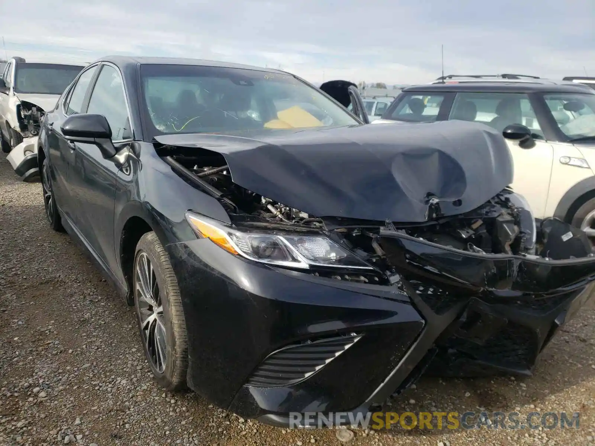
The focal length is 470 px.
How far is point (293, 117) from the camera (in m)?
3.14
